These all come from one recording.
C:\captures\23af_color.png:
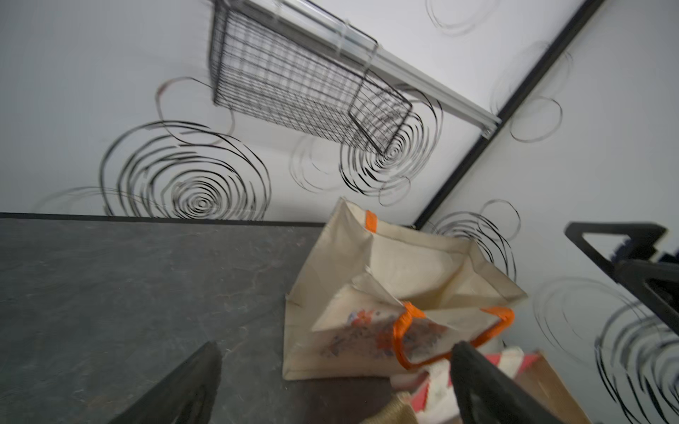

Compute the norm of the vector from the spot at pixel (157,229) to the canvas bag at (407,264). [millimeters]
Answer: ~495 mm
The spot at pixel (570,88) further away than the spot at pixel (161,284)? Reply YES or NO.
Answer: YES
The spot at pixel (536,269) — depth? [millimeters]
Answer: ~659 mm
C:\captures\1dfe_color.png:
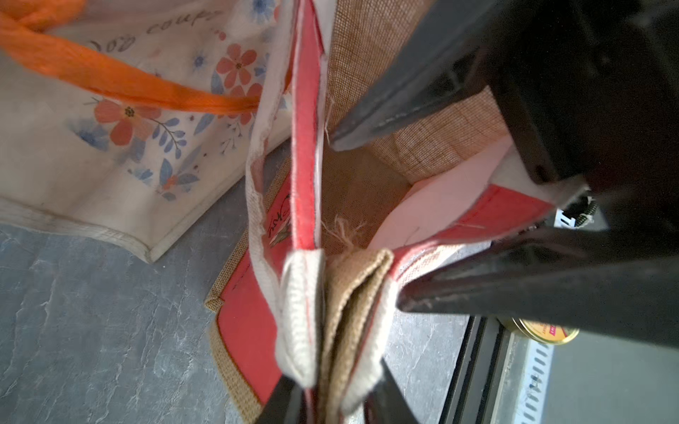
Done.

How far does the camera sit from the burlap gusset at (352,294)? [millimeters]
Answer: ~82 mm
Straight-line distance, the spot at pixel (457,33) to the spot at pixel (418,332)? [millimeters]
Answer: ~312 mm
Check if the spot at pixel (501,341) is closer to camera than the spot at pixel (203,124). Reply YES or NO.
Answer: NO
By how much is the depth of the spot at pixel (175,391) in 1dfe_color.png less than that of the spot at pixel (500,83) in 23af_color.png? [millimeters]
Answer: 406 mm
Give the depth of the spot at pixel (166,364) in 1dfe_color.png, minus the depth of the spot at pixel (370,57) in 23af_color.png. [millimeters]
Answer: -194 mm
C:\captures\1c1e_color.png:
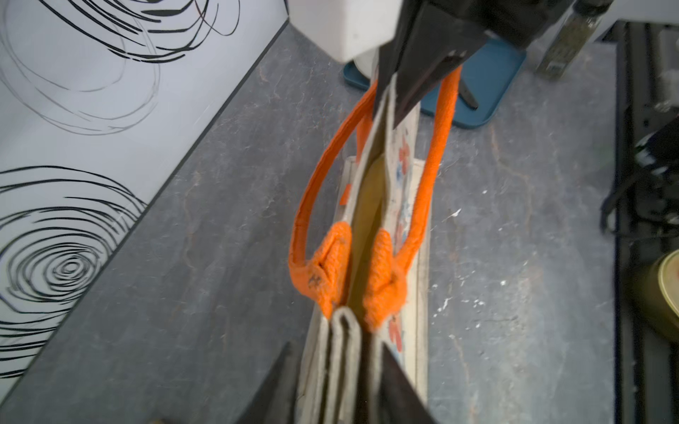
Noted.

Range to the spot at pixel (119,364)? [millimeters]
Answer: ~340 mm
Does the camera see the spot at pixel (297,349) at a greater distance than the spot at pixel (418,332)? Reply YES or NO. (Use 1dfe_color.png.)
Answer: NO
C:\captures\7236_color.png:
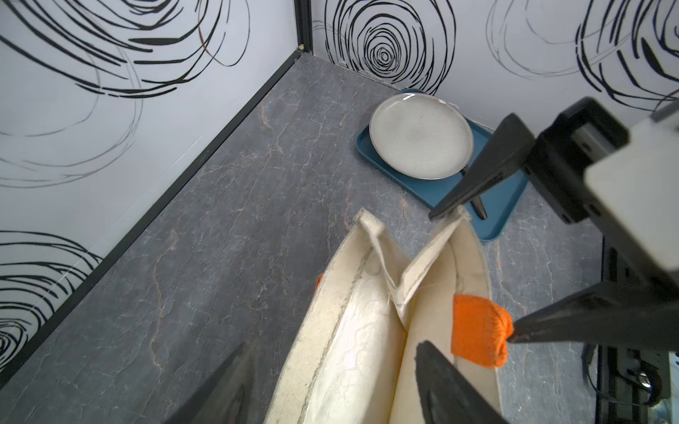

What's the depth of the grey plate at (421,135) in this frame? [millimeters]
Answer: ~485 mm
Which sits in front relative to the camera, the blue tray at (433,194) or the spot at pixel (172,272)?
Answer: the spot at pixel (172,272)
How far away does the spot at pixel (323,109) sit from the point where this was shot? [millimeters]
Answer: ~522 mm
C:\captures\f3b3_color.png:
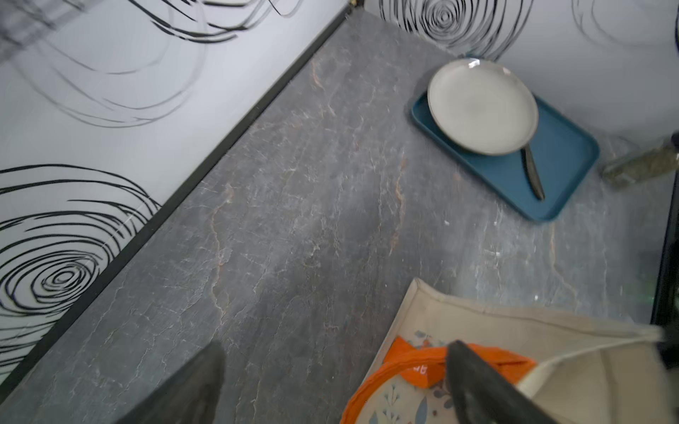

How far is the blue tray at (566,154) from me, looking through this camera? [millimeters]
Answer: ~441 mm
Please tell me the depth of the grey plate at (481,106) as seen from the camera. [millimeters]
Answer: ~457 mm
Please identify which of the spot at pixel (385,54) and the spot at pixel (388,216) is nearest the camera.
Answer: the spot at pixel (388,216)
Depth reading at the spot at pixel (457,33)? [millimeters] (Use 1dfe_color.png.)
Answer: ~63 mm
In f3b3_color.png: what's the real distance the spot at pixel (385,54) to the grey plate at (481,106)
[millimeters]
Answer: ~223 mm
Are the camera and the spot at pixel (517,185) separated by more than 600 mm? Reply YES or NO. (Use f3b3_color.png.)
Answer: NO
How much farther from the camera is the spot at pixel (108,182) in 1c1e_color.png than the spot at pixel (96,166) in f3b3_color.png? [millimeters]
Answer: 116 mm
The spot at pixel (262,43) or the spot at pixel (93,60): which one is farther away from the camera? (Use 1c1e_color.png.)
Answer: the spot at pixel (262,43)
